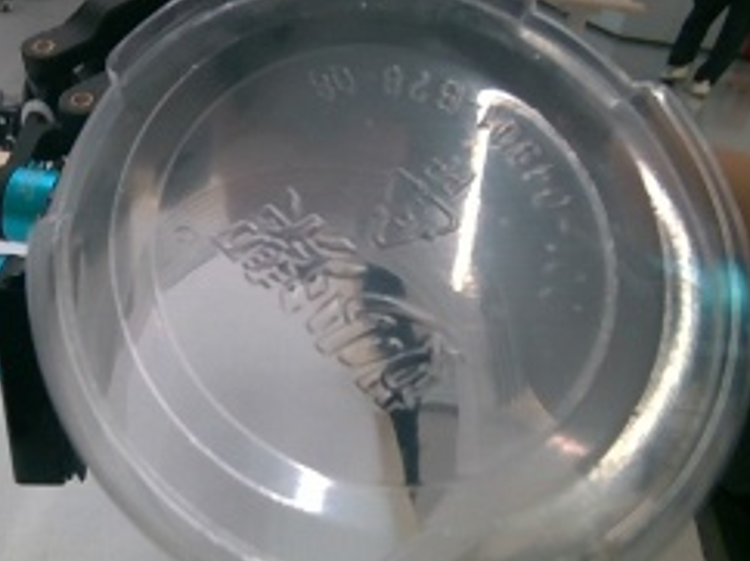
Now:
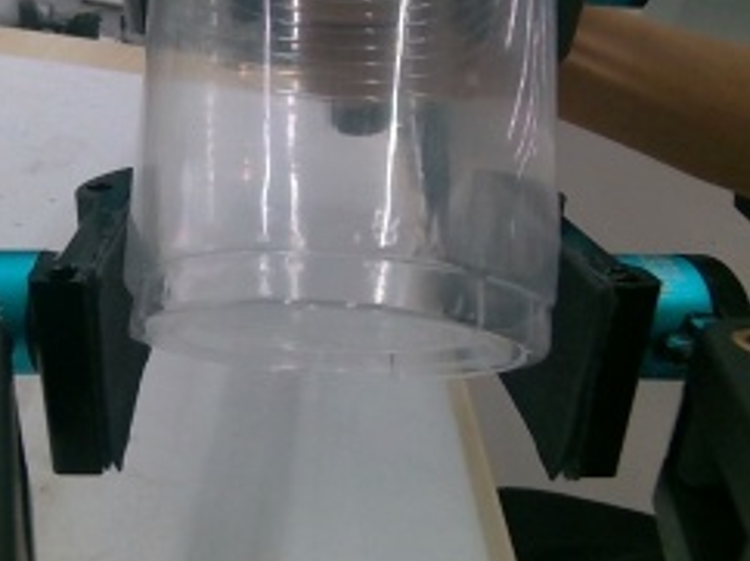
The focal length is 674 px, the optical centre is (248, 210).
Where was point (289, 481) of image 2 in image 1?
out of view
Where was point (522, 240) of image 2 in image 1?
moved
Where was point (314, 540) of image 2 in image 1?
out of view
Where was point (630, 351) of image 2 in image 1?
on the gripper
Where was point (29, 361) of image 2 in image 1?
on the gripper
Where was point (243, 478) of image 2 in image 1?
out of view
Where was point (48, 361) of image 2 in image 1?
on the gripper
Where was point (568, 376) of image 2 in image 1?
on the gripper
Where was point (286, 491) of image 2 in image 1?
out of view
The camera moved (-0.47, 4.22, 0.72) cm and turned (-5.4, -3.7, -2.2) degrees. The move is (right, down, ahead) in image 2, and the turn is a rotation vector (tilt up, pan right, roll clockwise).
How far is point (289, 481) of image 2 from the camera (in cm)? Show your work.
Same point in image 1: out of view, so can't triangulate
Estimated depth: about 23.1 cm
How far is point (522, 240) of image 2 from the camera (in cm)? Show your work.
Same point in image 1: it moved, so can't triangulate
Estimated depth: about 7.6 cm
